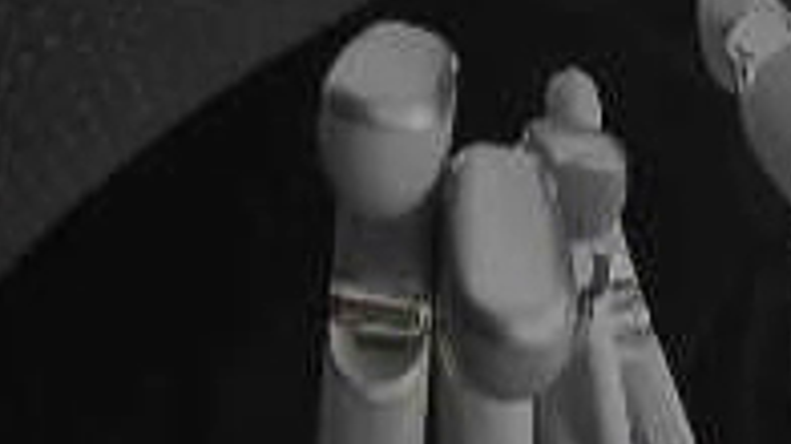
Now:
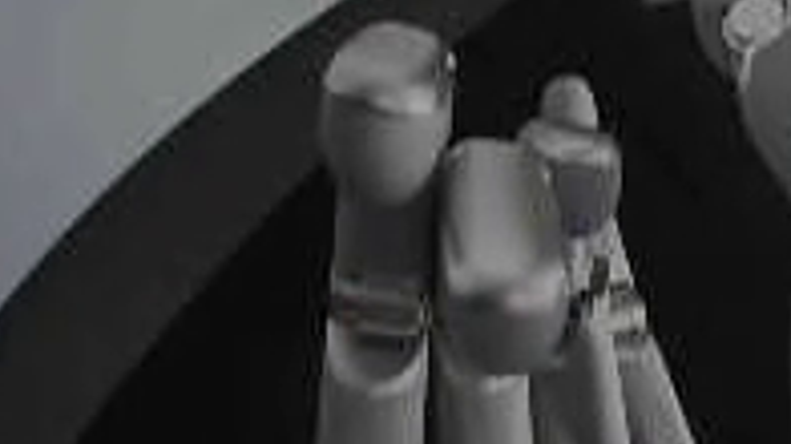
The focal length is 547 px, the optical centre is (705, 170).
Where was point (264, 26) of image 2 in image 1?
out of view
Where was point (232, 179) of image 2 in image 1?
out of view
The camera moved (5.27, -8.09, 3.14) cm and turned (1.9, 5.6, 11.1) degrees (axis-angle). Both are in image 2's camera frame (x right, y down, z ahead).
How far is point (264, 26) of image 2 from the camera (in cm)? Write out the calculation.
Same point in image 1: out of view, so can't triangulate
Estimated depth: about 18.2 cm
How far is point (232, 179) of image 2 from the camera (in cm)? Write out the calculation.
Same point in image 1: out of view, so can't triangulate
Estimated depth: about 21.9 cm
